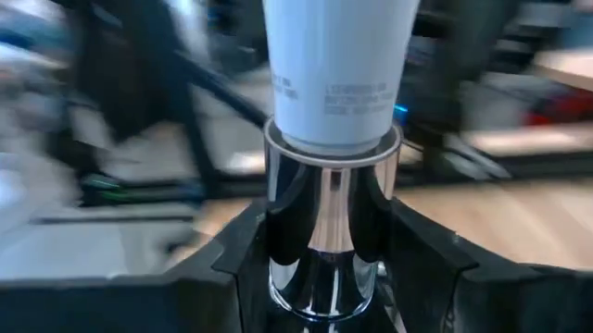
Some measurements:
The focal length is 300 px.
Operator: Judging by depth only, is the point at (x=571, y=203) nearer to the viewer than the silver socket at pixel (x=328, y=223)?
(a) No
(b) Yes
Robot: a
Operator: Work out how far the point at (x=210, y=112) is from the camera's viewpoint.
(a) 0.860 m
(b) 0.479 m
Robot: b
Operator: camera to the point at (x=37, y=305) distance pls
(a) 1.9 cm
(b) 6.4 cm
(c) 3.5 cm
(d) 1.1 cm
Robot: c
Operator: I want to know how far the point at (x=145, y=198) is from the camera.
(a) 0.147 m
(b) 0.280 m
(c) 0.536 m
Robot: c
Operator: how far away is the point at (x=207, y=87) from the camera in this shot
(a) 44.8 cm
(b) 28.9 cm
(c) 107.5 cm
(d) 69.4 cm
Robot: a
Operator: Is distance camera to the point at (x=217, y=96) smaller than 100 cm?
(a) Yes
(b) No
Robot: a
